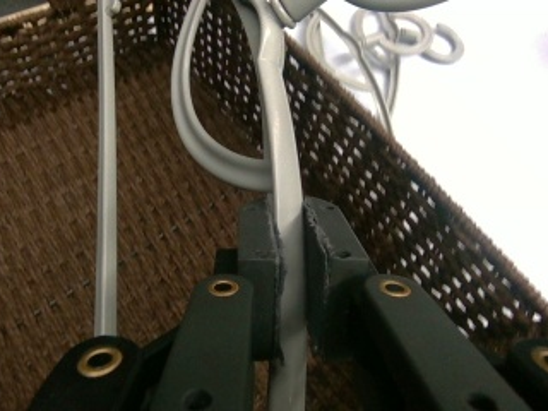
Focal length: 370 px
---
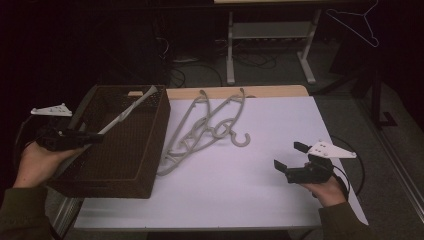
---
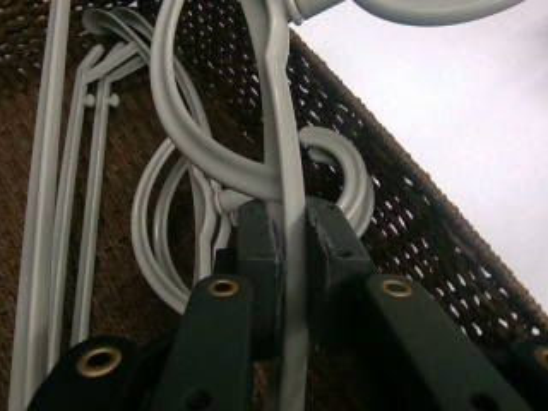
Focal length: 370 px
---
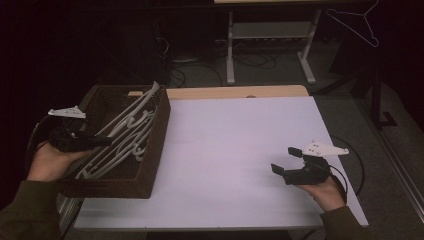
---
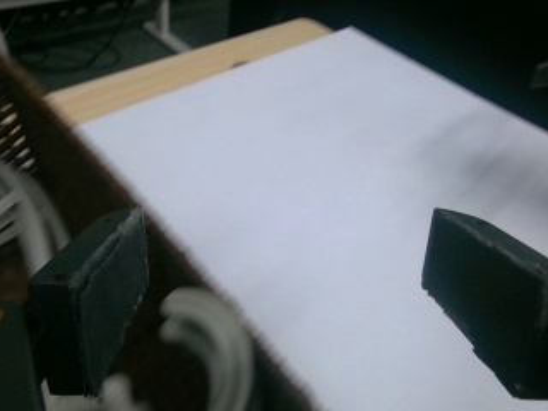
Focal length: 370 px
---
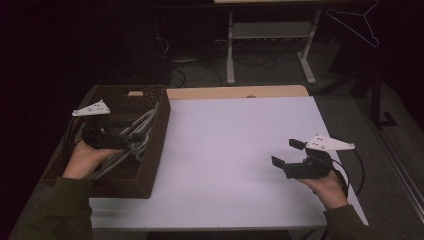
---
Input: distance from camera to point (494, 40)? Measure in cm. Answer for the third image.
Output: 42.7 centimeters from the camera.
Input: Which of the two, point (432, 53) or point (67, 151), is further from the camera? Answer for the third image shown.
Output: Looks like point (432, 53).
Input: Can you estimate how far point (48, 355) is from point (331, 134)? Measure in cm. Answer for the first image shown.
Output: It comes to 23.2 centimeters.
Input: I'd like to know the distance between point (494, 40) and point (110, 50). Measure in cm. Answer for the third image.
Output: roughly 40.7 centimeters
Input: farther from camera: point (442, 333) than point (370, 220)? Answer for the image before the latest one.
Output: no
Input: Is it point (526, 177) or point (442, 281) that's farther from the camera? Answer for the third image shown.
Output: Point (526, 177) is deeper.
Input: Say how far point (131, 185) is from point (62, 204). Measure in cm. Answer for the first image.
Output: Somewhere around 5.3 centimeters.
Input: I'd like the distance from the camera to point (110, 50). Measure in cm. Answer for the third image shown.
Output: Around 31.5 centimeters.
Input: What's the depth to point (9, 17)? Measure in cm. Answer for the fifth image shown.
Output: Estimated at 151.7 centimeters.
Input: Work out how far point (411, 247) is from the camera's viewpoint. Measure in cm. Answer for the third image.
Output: I'd estimate 20.2 centimeters.
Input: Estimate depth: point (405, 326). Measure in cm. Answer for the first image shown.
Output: 6.3 centimeters or so.
